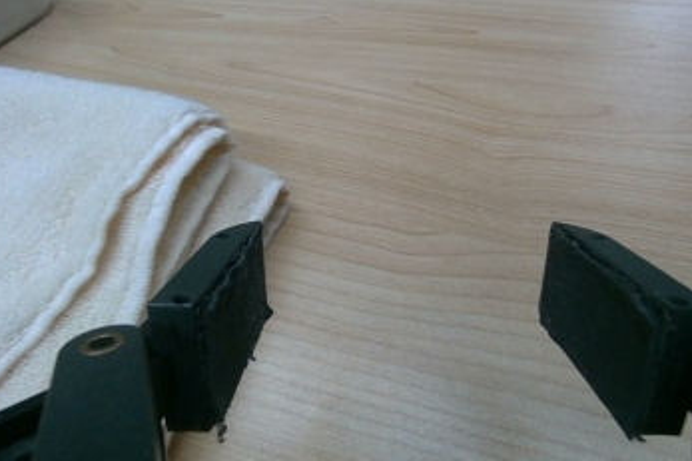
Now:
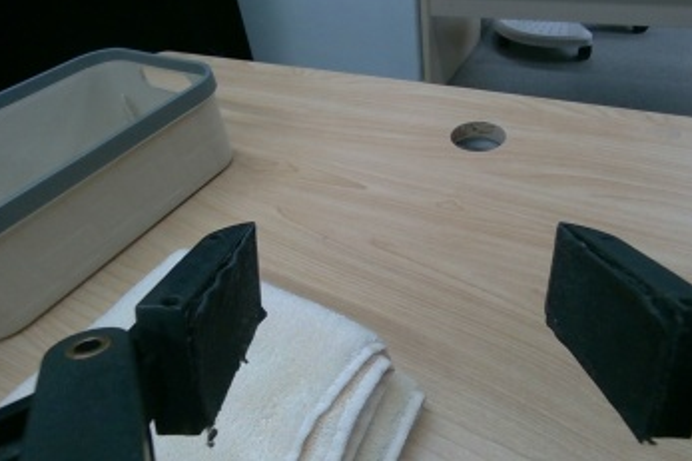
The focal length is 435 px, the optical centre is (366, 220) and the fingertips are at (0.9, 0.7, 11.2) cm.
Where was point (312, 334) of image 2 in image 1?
[118, 111]
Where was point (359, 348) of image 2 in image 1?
[181, 115]
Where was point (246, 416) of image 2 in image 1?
[32, 219]
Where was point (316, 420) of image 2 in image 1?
[123, 198]
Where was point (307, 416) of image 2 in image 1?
[112, 197]
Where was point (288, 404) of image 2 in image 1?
[89, 193]
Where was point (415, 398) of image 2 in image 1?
[272, 184]
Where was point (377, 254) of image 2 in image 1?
[236, 75]
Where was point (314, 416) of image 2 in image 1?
[120, 193]
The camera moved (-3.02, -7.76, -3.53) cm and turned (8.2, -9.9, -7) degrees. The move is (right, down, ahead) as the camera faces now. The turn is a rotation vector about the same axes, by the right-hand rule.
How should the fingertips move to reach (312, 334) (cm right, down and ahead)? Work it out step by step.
Match in image 1: (118, 111)
Lens distortion: small
With the camera's turn undone = (118, 111) rotated by (-8.2, 9.9, 7) degrees = (224, 159)
Disparity in y = 159 - 334 = -175 px
Pixels from centre = 159 - 220 = -61 px
Depth = (focal length × move down - pixels from centre × move ahead) / disparity = (435 × (-7.76) - (-61) × (-3.53)) / (-175) = (-3375.6 - 215.33) / (-175) = -3590.93 / (-175) = 20.5 cm
Right of the camera = (x - centre x) × depth / focal length = (312 - 366) × 20.5 / 435 = -2.5 cm
Down from the camera = (y - centre y) × depth / focal length = (334 - 220) × 20.5 / 435 = 5.4 cm
From the fingertips = (right, down, depth) - fingertips = (-2.5, 5.4, 20.5) - (0.9, 0.7, 11.2) = (-3.4, 4.7, 9.3) cm
Would closing now pinch that exact spot? no
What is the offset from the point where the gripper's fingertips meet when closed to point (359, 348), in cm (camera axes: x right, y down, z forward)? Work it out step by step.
Match in image 1: (181, 115)
Lens distortion: small
With the camera's turn undone = (181, 115) rotated by (-8.2, 9.9, 7) degrees = (277, 167)
Disparity in y = 167 - 348 = -181 px
Pixels from centre = 167 - 220 = -53 px
Depth = (focal length × move down - pixels from centre × move ahead) / disparity = (435 × (-7.76) - (-53) × (-3.53)) / (-181) = (-3375.6 - 187.09) / (-181) = -3562.69 / (-181) = 19.7 cm
Right of the camera = (x - centre x) × depth / focal length = (359 - 366) × 19.7 / 435 = -0.3 cm
Down from the camera = (y - centre y) × depth / focal length = (348 - 220) × 19.7 / 435 = 5.8 cm
From the fingertips = (right, down, depth) - fingertips = (-0.3, 5.8, 19.7) - (0.9, 0.7, 11.2) = (-1.2, 5.1, 8.5) cm
Would closing now pinch that exact spot? no
